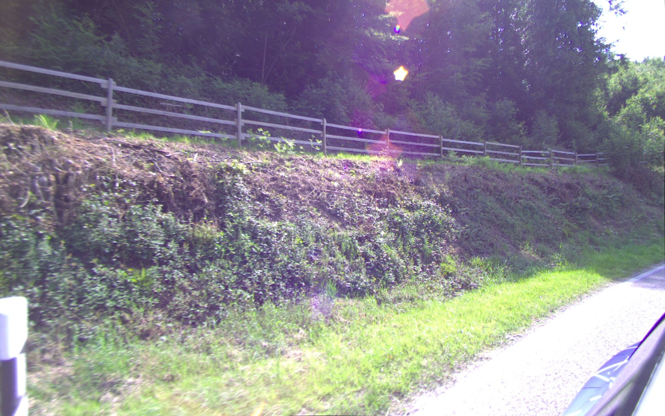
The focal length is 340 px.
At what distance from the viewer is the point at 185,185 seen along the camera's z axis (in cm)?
569

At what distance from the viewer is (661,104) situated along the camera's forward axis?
39.1 m

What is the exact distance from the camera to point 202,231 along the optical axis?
5.39 metres

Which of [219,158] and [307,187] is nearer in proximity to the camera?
[219,158]

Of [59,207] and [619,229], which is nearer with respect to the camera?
[59,207]

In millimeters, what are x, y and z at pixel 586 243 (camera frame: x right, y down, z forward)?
(8873, 1310, 11817)

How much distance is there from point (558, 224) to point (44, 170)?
14.3 metres

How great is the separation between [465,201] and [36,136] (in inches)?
401

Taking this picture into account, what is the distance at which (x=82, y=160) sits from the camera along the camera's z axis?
4.92m

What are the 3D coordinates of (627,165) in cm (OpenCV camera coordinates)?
(1666, -208, 1917)

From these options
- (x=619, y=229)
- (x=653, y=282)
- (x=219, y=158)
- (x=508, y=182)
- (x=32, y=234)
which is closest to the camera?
(x=32, y=234)

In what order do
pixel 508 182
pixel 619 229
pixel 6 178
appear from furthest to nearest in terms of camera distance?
pixel 619 229 > pixel 508 182 > pixel 6 178

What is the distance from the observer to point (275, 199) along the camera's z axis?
6875 millimetres

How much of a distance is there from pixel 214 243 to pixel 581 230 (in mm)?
13420

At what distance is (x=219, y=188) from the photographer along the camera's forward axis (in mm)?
6156

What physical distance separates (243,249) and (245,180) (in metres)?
1.60

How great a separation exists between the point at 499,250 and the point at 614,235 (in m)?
8.14

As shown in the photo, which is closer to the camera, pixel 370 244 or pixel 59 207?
pixel 59 207

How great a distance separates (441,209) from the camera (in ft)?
32.1

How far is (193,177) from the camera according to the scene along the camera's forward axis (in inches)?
231

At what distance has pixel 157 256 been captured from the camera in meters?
4.82

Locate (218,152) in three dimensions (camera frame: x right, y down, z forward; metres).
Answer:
(-2.20, -1.01, 6.91)

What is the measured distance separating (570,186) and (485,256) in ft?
31.1
